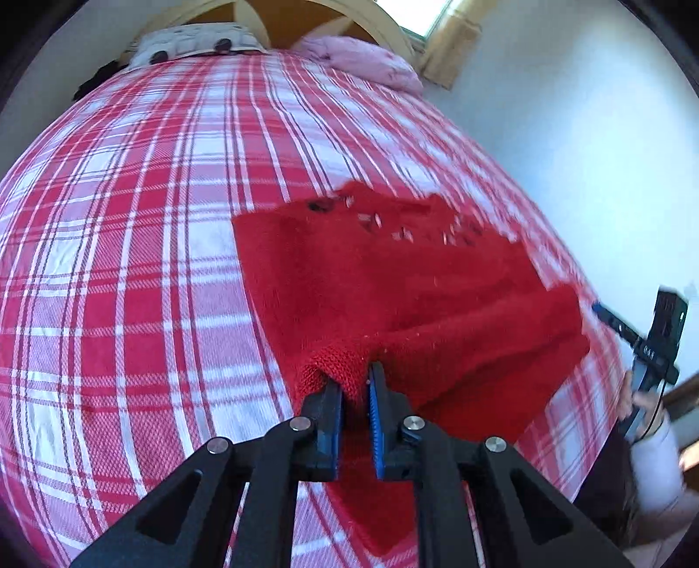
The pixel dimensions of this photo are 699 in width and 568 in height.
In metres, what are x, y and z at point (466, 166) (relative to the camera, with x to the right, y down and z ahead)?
(0.286, -0.333, 0.564)

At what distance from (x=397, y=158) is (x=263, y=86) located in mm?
387

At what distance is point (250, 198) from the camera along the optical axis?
23.6 cm

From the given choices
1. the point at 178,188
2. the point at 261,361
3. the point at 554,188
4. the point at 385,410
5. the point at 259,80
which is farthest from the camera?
the point at 554,188

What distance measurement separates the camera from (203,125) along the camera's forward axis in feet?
0.927

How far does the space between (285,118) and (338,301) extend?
1.213 feet

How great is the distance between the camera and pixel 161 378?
132 millimetres

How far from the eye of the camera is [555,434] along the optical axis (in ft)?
0.681

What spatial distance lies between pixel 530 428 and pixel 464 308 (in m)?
0.143

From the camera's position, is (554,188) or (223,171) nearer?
(223,171)

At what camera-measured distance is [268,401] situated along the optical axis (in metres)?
0.152

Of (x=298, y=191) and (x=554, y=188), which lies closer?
(x=298, y=191)

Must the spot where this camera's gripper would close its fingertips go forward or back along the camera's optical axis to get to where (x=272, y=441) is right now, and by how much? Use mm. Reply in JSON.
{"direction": "back", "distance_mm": 65}

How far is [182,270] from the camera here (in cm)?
17.6

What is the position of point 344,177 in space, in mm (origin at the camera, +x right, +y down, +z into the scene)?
(-9, -155, 313)

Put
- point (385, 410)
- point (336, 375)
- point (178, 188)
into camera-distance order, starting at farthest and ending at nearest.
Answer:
point (178, 188)
point (336, 375)
point (385, 410)

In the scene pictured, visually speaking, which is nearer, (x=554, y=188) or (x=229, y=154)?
(x=229, y=154)

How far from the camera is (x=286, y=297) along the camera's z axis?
0.180 meters

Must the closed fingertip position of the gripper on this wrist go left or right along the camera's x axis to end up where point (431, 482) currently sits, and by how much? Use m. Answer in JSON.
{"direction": "right", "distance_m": 0.020}

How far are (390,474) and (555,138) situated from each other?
1955 millimetres

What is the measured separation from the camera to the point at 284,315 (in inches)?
6.91

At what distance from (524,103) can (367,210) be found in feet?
6.437

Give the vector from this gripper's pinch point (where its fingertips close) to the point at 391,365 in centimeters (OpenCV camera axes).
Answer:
(2.1, -0.2, 0.5)

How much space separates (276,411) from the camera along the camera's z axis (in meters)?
0.150

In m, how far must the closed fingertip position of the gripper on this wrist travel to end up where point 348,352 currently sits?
0.012

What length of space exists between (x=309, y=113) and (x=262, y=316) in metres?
0.438

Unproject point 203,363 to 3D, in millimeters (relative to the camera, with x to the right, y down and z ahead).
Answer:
(-94, 40, 149)
